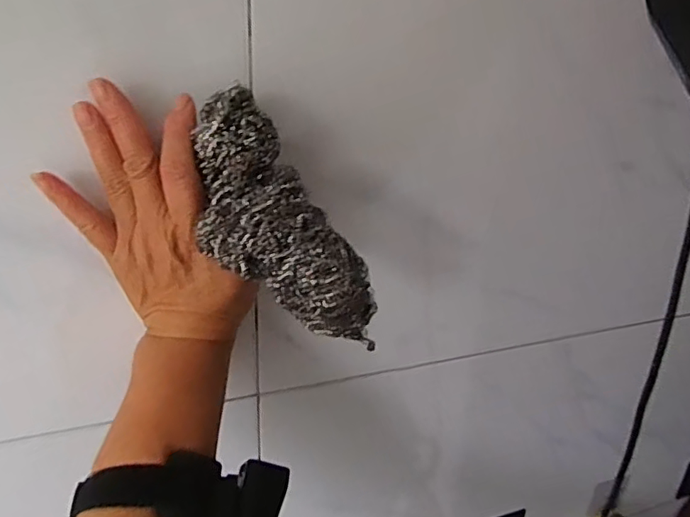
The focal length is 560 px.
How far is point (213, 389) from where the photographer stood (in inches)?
13.08

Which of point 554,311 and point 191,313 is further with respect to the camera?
point 554,311

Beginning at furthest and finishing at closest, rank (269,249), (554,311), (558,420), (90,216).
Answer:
(558,420) → (554,311) → (90,216) → (269,249)

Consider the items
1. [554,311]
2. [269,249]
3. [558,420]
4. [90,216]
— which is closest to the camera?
[269,249]

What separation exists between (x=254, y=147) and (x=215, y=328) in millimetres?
111

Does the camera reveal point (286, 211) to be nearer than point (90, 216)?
Yes

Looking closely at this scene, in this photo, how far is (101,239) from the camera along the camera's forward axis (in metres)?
0.328

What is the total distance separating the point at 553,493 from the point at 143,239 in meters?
0.534

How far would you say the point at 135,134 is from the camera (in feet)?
1.016

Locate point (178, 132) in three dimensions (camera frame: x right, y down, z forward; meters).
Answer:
(-0.089, -0.067, 0.301)

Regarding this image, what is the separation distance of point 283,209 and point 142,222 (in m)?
0.089

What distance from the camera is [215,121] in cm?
29.9

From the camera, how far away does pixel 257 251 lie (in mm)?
289

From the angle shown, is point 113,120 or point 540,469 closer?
point 113,120

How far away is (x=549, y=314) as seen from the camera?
1.678ft

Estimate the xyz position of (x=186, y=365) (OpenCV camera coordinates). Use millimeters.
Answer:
(-91, 61, 320)

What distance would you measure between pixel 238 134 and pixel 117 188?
7.9 centimetres

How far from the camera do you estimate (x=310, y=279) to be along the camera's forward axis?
283 millimetres

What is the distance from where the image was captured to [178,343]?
1.078ft

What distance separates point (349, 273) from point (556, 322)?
0.303 metres

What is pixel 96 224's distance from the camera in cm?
32.4

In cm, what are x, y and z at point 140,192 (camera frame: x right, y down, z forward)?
(-11.6, -3.7, 31.8)

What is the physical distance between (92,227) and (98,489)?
151 mm
